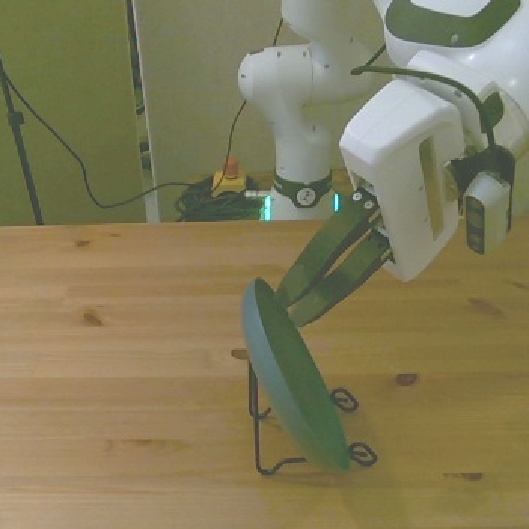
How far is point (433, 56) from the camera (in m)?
0.480
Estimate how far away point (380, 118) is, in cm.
38.7
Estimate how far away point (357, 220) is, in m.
0.433
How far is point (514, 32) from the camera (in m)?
0.443
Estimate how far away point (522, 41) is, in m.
0.437
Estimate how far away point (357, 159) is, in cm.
39.0
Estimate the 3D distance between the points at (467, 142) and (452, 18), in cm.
11.0
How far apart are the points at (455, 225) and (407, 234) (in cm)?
7.6
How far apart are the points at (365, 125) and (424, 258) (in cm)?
17.5
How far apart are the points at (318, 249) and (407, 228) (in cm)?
7.7
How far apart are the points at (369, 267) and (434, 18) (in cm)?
20.4
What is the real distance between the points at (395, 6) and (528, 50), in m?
0.117
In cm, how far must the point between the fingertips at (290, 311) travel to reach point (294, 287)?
2.7
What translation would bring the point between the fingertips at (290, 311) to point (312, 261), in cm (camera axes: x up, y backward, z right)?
3.9, 2.0, 1.5
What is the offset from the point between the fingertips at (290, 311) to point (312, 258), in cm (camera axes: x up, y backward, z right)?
4.1, 1.9, 1.5
